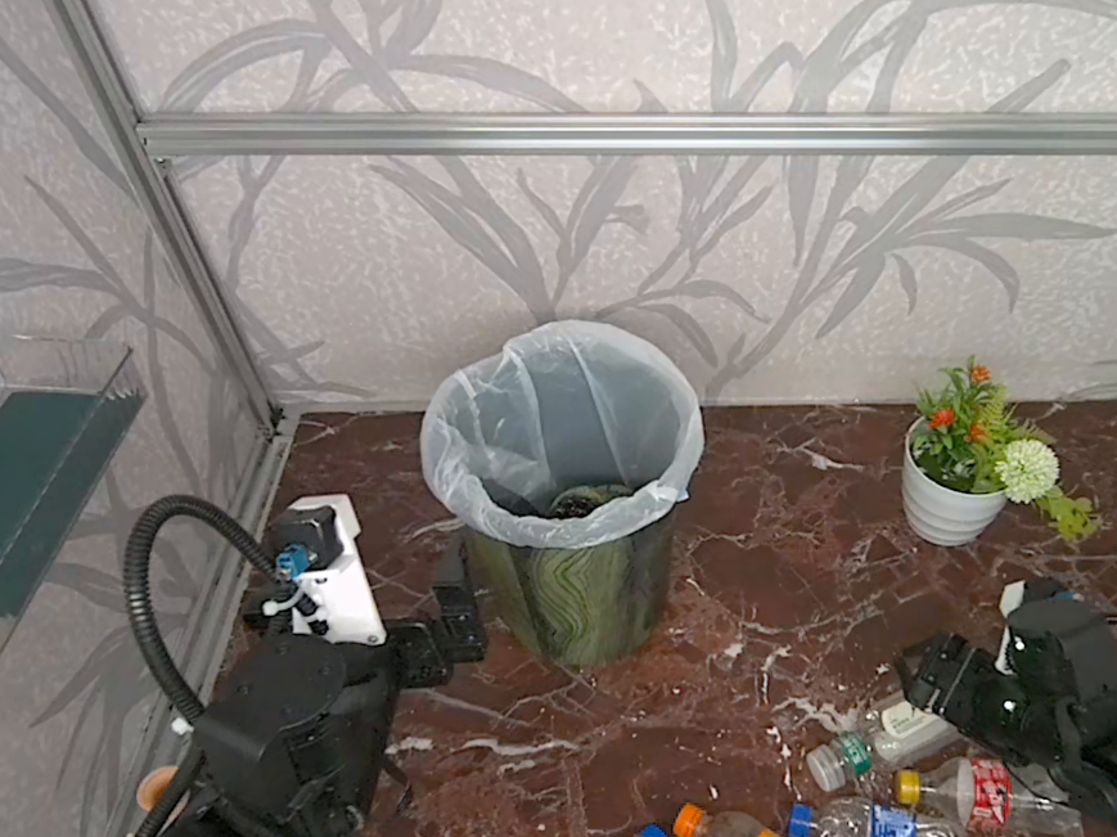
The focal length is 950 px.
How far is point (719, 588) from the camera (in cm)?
105.6
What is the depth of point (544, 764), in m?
0.926
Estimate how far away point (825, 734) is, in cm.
94.6
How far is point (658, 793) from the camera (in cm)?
90.7
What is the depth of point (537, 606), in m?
0.898
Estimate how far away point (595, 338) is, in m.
0.915
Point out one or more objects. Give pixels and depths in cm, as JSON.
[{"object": "white pot with artificial flowers", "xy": [969, 450], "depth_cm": 99.5}]
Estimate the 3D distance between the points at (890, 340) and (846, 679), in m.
0.456
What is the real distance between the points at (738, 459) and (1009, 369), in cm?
38.3
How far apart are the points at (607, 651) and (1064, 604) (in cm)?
47.0
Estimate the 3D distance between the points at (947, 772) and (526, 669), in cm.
43.4
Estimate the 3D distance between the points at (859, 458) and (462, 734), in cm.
57.9
